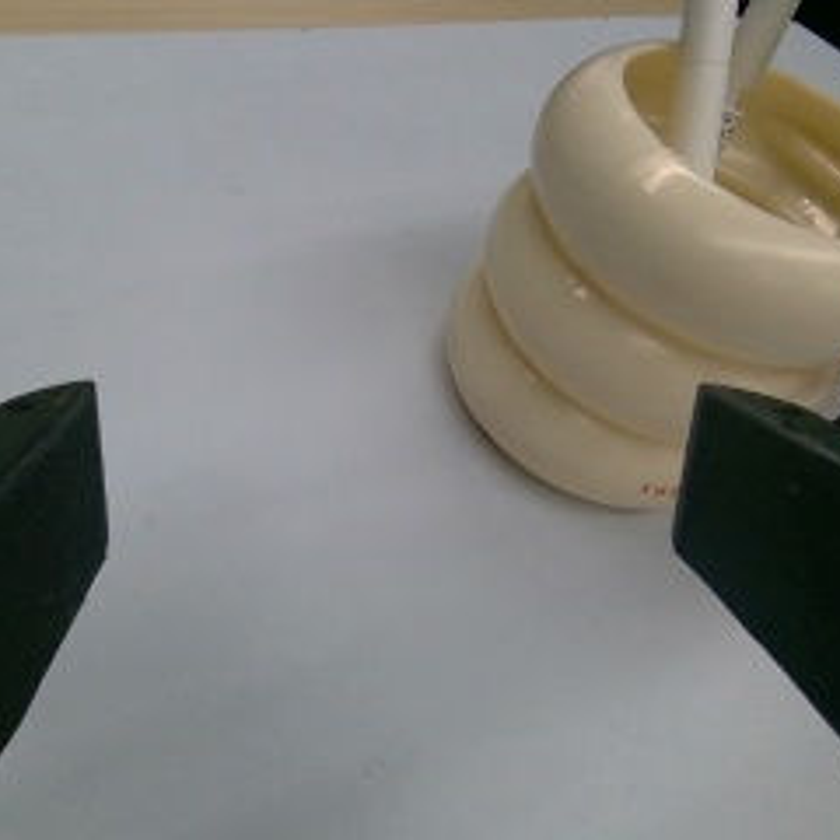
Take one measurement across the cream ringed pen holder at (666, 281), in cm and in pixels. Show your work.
Real size: about 12.8 cm
Edge pixels: (601, 503), (803, 84)
Apparent size = sqrt((803 - 601)^2 + (503 - 84)^2) = 465 px
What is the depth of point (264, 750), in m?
0.17
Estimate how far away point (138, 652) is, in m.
0.17
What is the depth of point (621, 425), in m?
0.20
